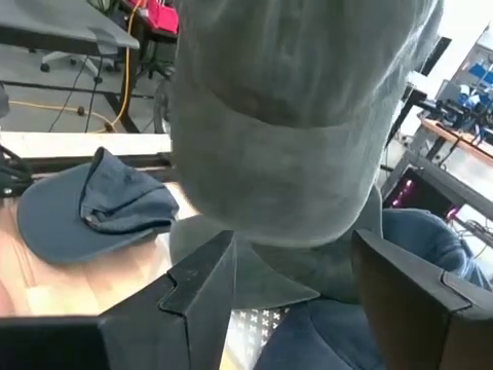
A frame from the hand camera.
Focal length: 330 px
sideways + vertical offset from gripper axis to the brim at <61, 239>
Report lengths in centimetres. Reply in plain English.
Move the gripper 29.1 centimeters left and 17.1 centimeters down.
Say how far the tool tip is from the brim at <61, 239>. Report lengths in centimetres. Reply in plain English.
I estimate 44.8 centimeters.
